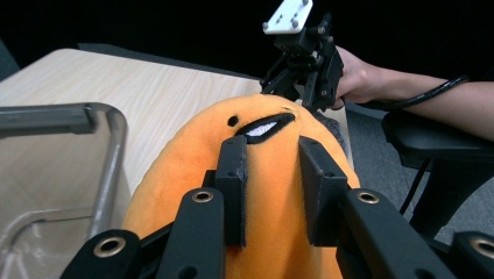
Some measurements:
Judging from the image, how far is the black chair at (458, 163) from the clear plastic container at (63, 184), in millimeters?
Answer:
562mm
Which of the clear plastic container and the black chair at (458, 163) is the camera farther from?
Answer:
the black chair
